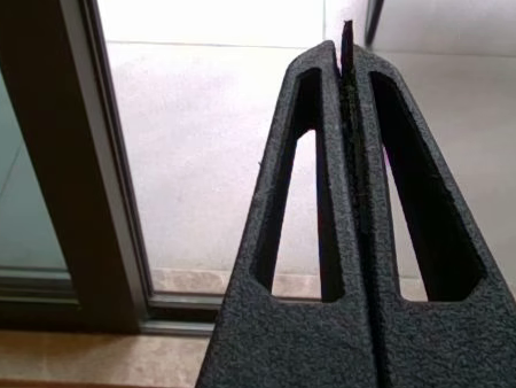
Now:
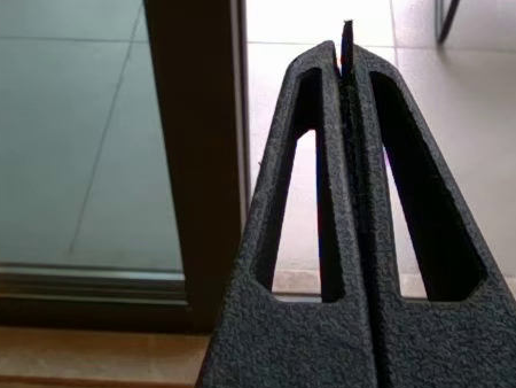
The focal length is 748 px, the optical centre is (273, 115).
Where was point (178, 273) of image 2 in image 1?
[66, 273]
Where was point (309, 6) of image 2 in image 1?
[240, 8]
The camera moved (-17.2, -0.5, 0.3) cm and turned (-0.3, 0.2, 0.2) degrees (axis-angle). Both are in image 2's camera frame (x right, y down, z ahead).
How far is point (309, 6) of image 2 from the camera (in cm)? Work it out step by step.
Same point in image 1: (240, 8)
Lens distortion: small
Corrected for the turn = (240, 8) rotated by (0.3, -0.2, -0.2) degrees = (237, 4)
Disparity in x = 237 - 309 = -72 px
Pixels from centre = 237 - 273 = -36 px
Depth = (focal length · move right - pixels from centre · move ahead) / disparity = (748 · (-17.2) - (-36) · 0.3) / (-72) = (-12865.6 - (-10.8)) / (-72) = -12854.8 / (-72) = 178.5 cm
